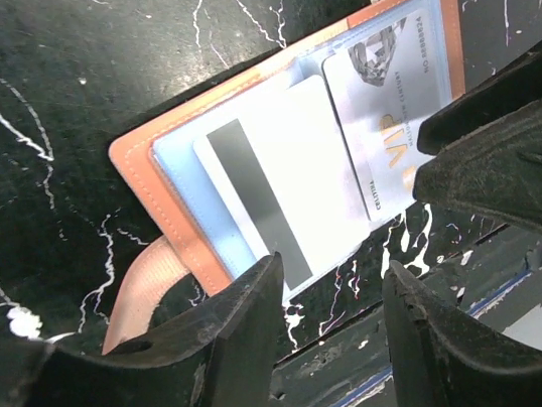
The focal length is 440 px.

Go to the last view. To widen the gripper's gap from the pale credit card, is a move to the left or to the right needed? left
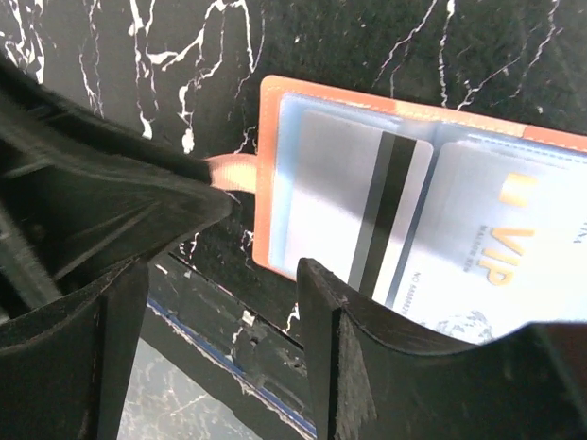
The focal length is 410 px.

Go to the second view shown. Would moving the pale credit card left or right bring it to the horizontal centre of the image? left
